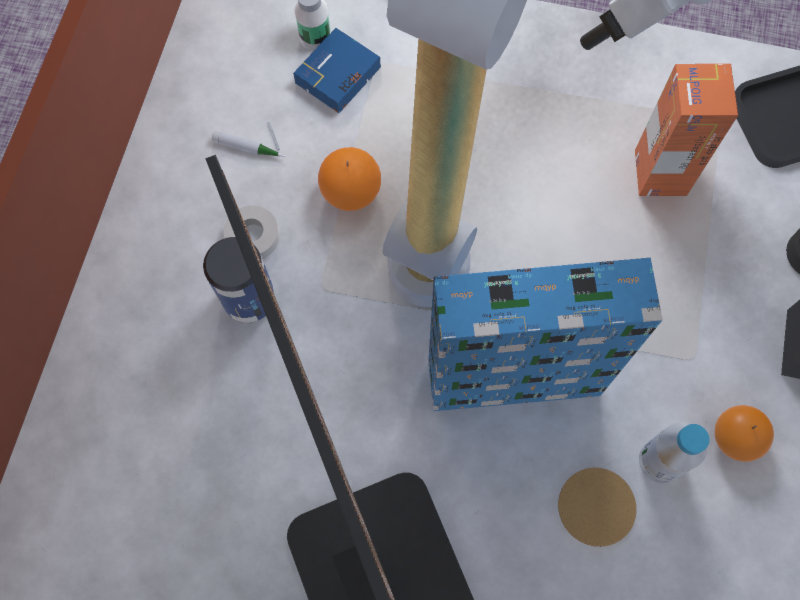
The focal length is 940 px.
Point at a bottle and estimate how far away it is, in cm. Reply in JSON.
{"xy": [674, 452], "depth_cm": 98.5}
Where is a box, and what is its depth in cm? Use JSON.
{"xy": [337, 70], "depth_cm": 124.2}
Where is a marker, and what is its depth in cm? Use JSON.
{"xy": [243, 144], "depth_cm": 122.2}
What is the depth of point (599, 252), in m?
1.181
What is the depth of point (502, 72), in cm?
127.0
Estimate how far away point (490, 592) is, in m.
1.050
